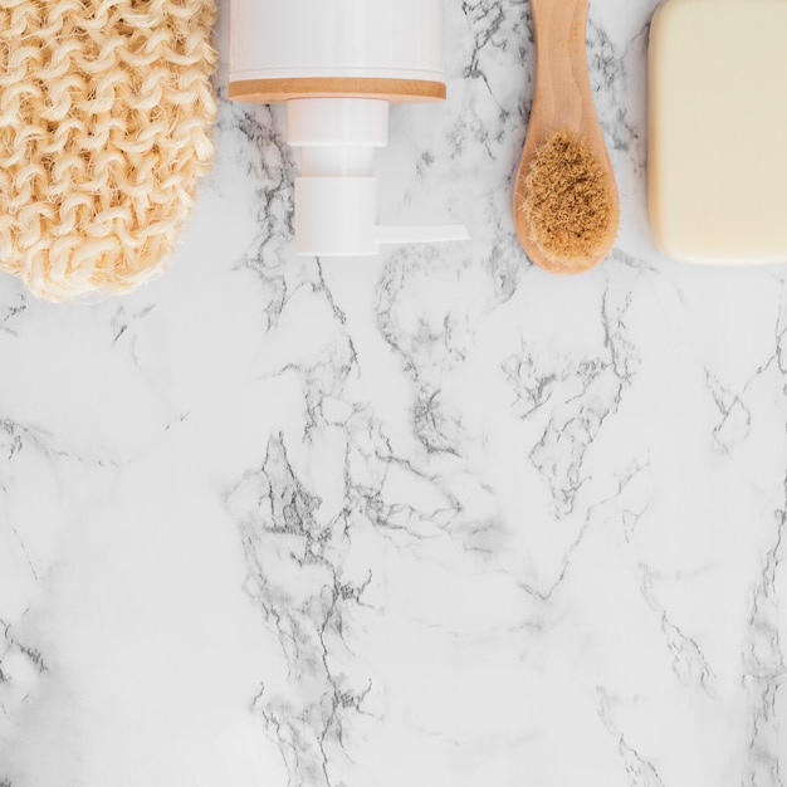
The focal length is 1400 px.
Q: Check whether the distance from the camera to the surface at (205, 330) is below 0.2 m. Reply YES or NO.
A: NO
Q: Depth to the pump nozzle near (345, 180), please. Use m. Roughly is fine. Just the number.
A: 0.45
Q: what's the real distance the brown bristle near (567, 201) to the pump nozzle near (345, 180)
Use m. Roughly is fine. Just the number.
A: 0.07
